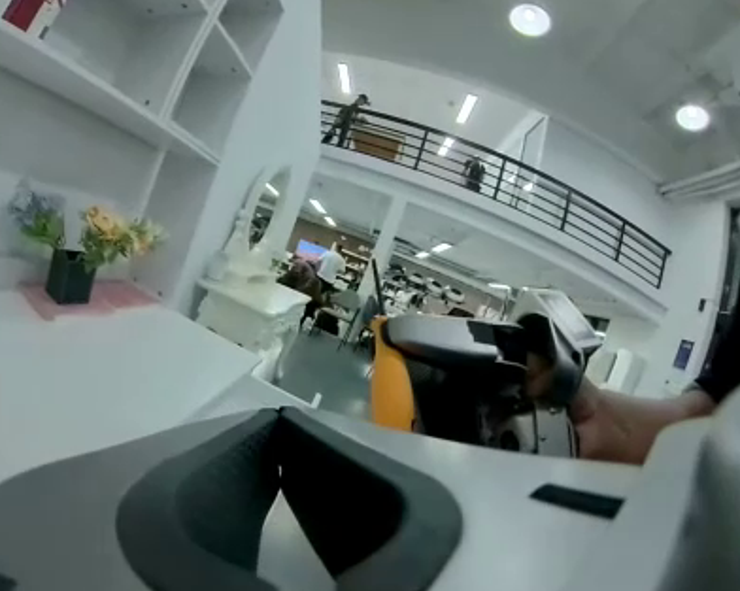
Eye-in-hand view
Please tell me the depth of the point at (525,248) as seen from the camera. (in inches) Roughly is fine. Approx. 176 inches.
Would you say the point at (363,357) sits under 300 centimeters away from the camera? No.
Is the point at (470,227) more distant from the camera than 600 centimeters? No.
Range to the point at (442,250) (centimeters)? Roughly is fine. Approx. 573 centimeters.
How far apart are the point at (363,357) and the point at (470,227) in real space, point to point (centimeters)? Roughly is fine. Approx. 260 centimeters.
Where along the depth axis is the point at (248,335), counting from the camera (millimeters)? Approx. 1343 millimeters.
